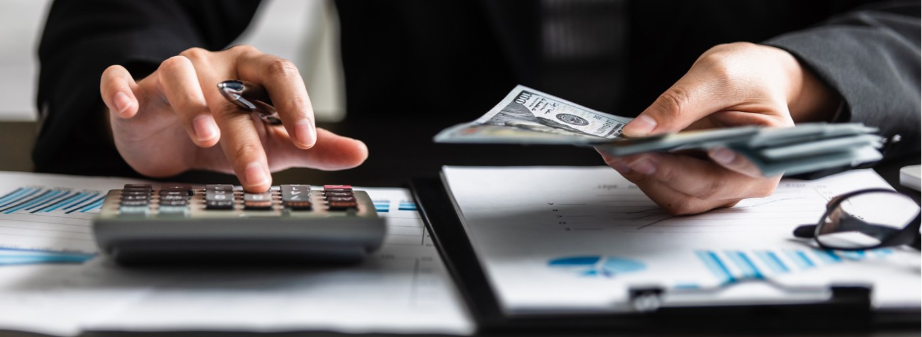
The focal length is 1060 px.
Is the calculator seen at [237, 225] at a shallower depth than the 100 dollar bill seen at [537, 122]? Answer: yes
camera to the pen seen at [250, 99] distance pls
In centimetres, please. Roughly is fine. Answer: 56 cm
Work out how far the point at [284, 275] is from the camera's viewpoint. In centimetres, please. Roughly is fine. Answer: 43 cm
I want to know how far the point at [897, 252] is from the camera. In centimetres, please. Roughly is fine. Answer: 46 cm
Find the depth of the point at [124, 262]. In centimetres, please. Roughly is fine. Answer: 43 cm
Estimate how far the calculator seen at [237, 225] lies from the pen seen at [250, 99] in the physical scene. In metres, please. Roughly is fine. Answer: 0.15 m
